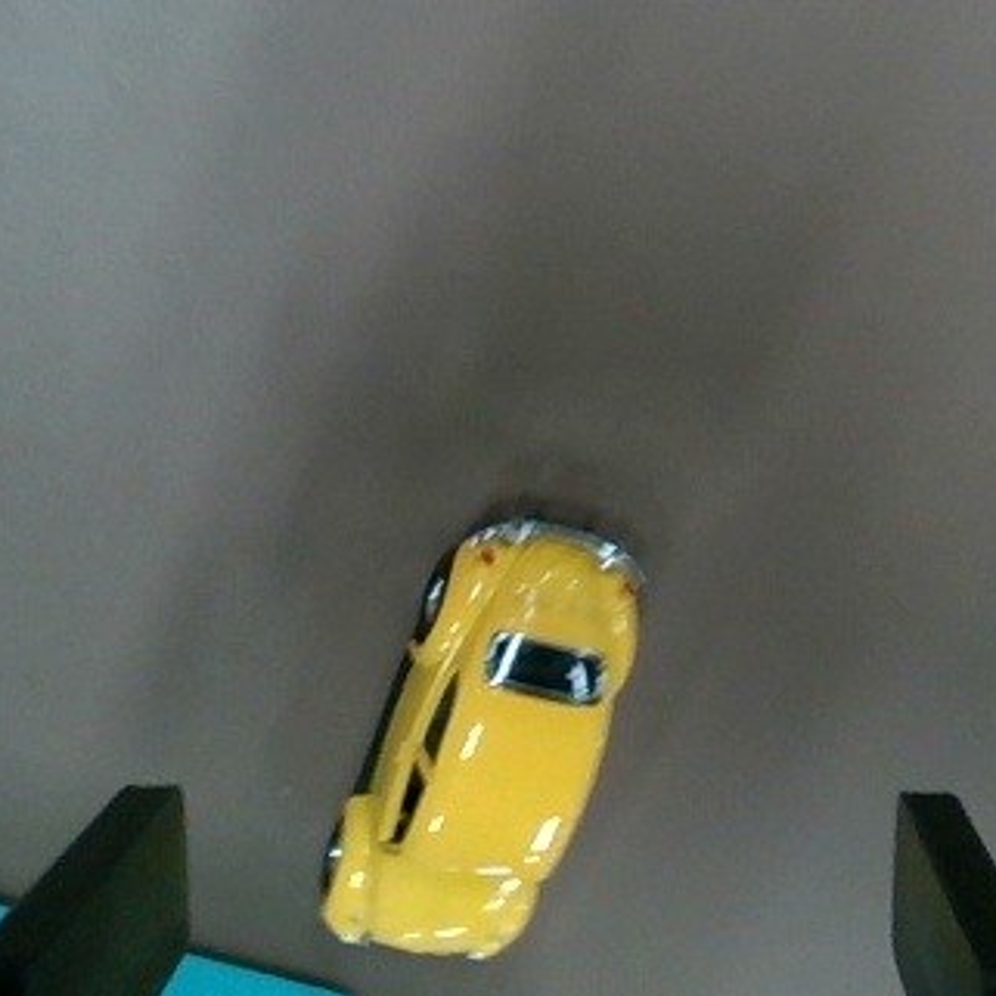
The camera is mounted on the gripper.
[request] How far does the camera sit from the yellow beetle car @ (482,740)?
[reply] 236 millimetres
[request] Does the end effector need a leftward or rightward shift to align with the yellow beetle car @ (482,740)?
[reply] left
